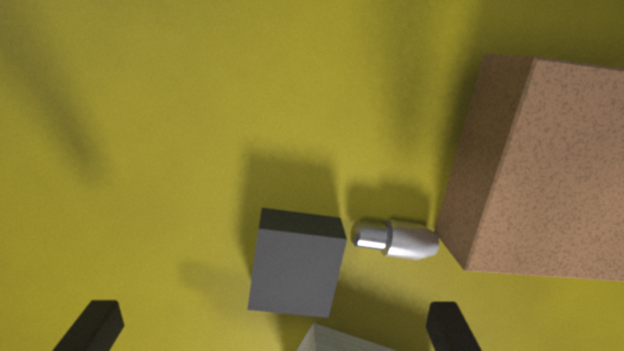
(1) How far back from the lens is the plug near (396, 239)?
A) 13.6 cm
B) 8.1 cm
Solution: A
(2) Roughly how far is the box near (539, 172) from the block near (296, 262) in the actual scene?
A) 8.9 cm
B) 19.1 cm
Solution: A
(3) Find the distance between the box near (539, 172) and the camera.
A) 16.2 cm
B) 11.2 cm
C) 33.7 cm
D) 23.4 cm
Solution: B
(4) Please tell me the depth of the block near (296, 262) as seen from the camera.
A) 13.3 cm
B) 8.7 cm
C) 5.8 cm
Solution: A
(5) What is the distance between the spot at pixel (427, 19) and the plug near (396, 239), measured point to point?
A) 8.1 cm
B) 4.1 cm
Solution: A
